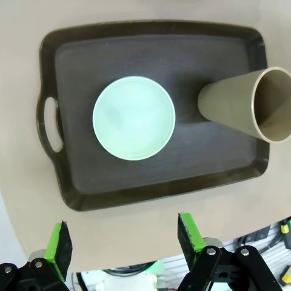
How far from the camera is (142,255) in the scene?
0.412m

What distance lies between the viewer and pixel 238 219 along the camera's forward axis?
1.452ft

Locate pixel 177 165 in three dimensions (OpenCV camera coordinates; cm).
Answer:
(5.6, 3.6, 38.4)

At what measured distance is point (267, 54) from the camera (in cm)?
37.9

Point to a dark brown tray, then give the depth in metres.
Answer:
(135, 42), 0.328 metres

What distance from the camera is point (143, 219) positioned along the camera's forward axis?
0.395m

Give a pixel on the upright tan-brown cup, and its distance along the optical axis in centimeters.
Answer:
(249,106), 20.8 centimeters

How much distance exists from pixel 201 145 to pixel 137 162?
0.116 meters

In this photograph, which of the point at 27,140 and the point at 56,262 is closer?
the point at 56,262

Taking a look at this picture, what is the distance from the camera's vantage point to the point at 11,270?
8.0 cm

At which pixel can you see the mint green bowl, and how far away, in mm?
(133, 117), 343 mm

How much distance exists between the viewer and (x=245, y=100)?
215mm

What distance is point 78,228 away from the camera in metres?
0.374

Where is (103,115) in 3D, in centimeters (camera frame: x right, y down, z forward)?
(-6.1, -4.3, 31.2)

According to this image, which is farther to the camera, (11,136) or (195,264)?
(11,136)

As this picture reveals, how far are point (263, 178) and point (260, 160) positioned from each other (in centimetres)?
5.5

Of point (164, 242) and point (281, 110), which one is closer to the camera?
point (281, 110)

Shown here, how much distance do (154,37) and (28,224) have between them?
15.69 inches

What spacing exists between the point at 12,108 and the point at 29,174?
0.382ft

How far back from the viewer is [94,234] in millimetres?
383
